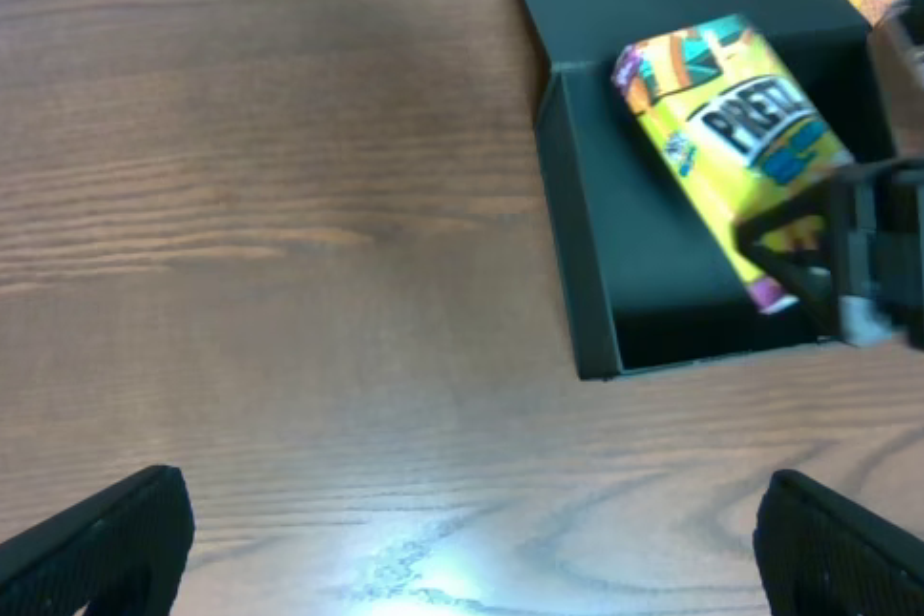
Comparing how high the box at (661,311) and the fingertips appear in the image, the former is higher.
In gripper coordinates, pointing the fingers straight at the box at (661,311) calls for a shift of 13.1cm to the right and 13.1cm down.
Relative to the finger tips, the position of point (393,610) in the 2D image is lower.
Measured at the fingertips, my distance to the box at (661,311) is 35.2cm.
